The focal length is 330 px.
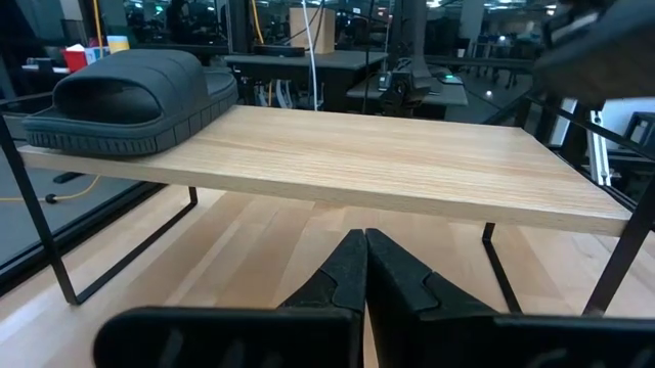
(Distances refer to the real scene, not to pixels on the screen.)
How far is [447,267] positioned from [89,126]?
368 millimetres

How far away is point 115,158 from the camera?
9.16 inches

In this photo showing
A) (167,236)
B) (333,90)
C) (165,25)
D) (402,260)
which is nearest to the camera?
(402,260)

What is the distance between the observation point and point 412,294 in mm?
65

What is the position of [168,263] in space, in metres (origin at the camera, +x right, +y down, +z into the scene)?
(-0.187, 0.087, 0.379)

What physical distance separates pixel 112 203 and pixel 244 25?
97.5 cm

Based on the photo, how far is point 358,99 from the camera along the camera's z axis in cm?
109.2

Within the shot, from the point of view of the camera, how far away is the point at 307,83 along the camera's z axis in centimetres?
112.7

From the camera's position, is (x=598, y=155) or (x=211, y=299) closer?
(x=211, y=299)

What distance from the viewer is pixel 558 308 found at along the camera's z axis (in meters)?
0.327

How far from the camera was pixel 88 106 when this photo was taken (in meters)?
0.237

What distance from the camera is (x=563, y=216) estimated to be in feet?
0.603

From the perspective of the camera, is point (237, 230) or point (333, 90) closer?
point (237, 230)

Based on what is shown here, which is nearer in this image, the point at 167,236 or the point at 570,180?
the point at 570,180

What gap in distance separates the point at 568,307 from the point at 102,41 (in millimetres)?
3129

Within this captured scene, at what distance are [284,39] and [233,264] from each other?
46.26 inches

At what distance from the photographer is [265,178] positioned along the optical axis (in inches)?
8.30

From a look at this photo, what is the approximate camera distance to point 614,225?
182mm

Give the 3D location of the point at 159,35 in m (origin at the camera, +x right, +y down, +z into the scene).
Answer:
(-1.555, -1.380, 2.976)

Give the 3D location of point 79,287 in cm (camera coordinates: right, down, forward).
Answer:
(-25.7, 10.3, 33.5)

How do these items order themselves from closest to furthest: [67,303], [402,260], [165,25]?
[402,260] → [67,303] → [165,25]

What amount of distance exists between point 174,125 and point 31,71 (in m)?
3.341

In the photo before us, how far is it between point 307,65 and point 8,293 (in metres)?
0.961
